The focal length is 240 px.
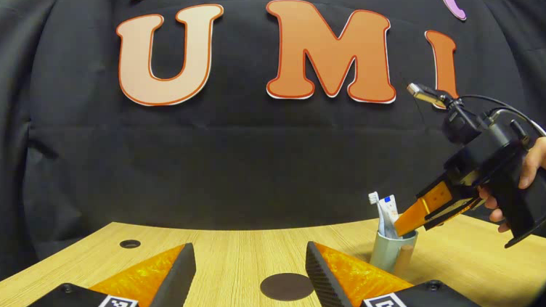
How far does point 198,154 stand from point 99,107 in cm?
35.1

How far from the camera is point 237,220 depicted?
0.65 metres

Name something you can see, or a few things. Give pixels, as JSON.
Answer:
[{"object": "cup", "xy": [392, 250]}]

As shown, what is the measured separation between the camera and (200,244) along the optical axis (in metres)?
0.54

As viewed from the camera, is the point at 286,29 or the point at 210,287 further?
the point at 286,29

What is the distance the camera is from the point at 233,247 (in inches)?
21.64

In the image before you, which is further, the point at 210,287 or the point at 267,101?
the point at 267,101

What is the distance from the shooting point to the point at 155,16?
49.7cm

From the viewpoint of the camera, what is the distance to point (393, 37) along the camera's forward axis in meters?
0.60

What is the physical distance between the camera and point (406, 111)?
2.123 feet

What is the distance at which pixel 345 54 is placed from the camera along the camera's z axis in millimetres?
590

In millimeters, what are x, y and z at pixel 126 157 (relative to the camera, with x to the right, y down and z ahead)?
(-417, 16, 565)

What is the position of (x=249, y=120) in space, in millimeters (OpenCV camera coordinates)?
(-62, -98, 600)

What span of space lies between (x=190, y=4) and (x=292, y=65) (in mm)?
372

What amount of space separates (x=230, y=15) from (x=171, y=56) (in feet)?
0.71

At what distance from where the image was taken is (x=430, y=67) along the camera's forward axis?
63.2cm

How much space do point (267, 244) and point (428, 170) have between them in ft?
2.08
